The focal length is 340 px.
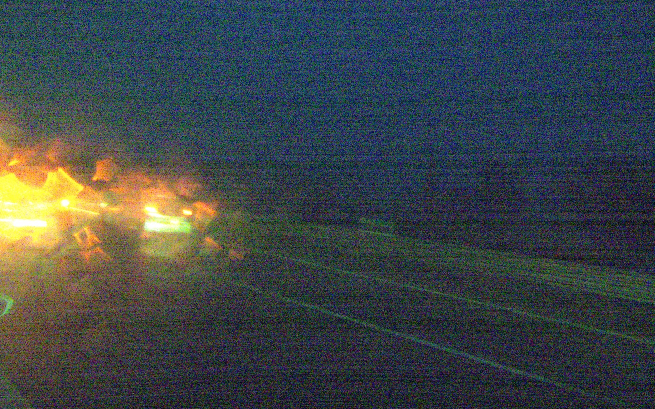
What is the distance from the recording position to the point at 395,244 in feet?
40.1

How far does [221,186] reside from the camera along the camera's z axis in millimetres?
21859

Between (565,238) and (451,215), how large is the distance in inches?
172

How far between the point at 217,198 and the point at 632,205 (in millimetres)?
45466

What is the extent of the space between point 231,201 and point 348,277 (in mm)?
15291

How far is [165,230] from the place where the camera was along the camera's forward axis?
32.5 feet

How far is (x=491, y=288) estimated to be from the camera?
404 inches

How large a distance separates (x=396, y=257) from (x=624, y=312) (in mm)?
6391

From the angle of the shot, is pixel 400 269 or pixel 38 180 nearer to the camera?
pixel 38 180

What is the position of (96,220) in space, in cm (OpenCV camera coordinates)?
(-478, 14, 691)

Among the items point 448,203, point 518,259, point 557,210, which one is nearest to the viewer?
point 518,259

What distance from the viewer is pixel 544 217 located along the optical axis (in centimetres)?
1255

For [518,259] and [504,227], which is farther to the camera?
[504,227]

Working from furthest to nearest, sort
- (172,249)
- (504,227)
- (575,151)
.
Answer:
(504,227) > (172,249) > (575,151)

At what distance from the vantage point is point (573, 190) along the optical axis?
4474cm

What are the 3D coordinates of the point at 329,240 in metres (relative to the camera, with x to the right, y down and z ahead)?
(0.01, 1.07, 13.79)

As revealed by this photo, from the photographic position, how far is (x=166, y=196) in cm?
1055

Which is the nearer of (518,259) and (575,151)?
(575,151)

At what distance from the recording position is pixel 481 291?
34.5 feet

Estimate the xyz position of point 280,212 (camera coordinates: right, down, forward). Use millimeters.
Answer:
(-2801, -69, 19316)

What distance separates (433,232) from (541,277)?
598 cm

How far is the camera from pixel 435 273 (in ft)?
37.1

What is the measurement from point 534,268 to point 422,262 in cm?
341
